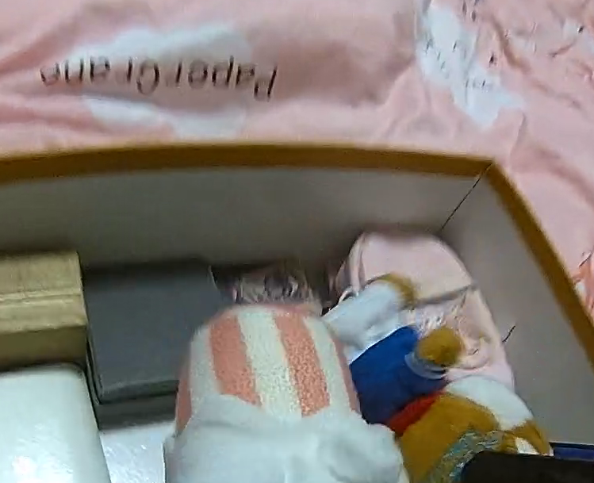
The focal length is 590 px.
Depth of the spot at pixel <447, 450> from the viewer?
17.3 cm.
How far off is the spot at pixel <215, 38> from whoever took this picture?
41.1 cm.
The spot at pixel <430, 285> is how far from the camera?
32.5 cm.
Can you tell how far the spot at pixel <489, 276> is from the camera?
34.4 cm.
